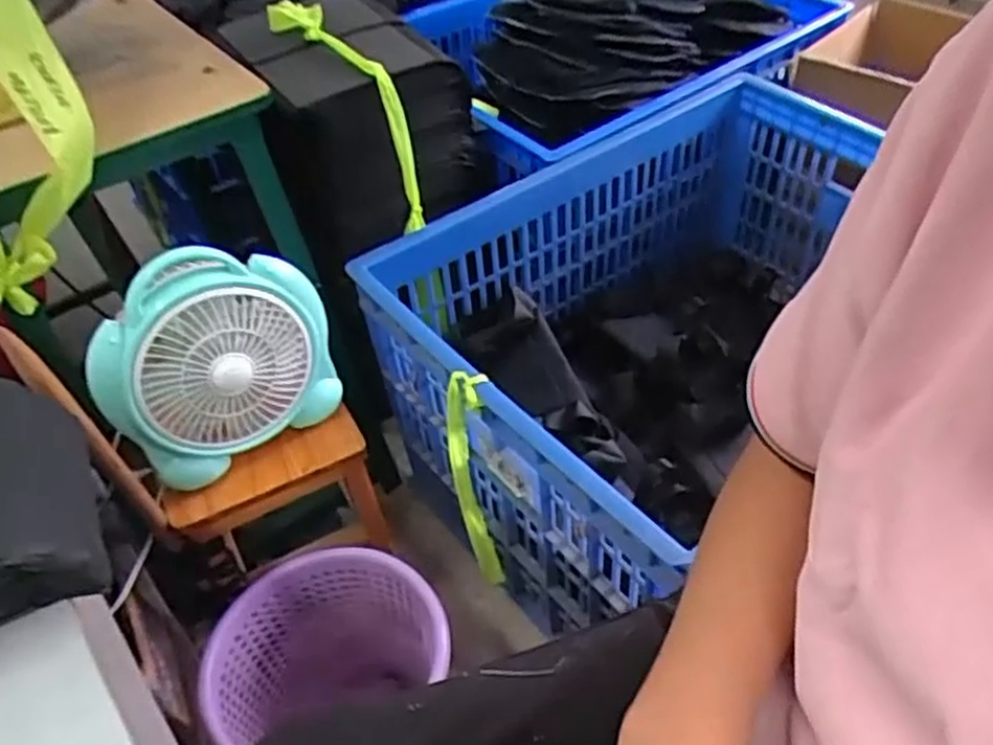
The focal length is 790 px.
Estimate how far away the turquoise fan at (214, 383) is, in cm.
86.1
